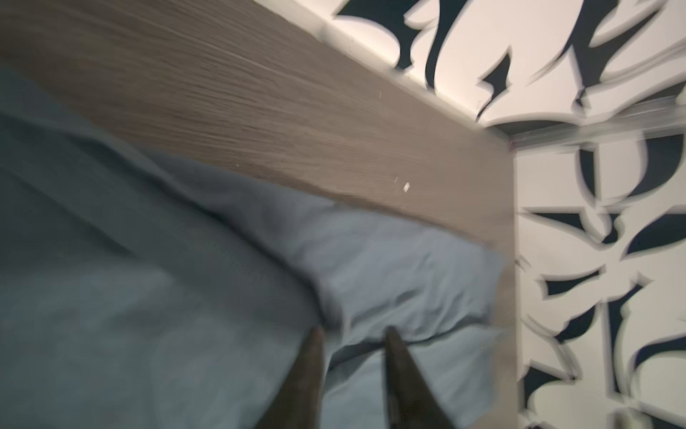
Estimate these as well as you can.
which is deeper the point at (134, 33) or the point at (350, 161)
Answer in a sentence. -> It would be the point at (350, 161).
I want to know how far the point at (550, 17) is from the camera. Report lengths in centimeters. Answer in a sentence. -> That's 24.1 cm.
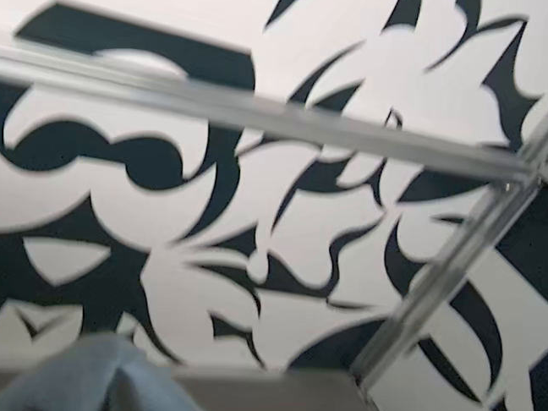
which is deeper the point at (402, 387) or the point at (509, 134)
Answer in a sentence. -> It would be the point at (402, 387).
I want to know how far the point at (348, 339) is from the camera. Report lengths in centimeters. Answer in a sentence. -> That's 108.5 cm.
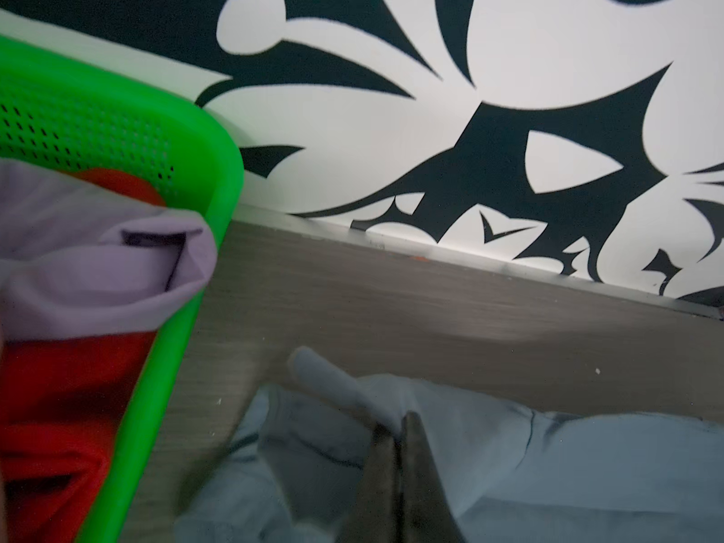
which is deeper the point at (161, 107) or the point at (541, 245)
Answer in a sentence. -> It would be the point at (541, 245).
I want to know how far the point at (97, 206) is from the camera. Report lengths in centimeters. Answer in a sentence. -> That's 23.5 cm.
